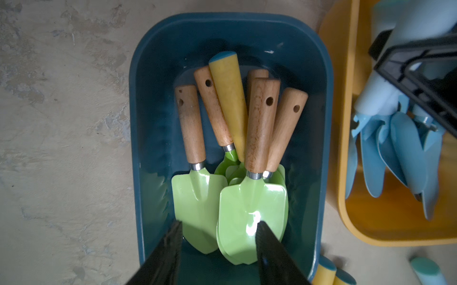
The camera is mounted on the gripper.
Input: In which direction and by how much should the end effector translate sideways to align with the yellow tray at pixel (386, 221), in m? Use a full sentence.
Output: Centering the tool tip on the yellow tray at pixel (386, 221) calls for a sideways translation of 0.175 m to the right.
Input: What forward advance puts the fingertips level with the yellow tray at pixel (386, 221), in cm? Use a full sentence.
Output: Depth-wise, along the approach, the yellow tray at pixel (386, 221) lies in front of the fingers by 5.1 cm.
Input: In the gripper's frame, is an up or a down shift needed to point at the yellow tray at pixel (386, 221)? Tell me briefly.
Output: Move down.
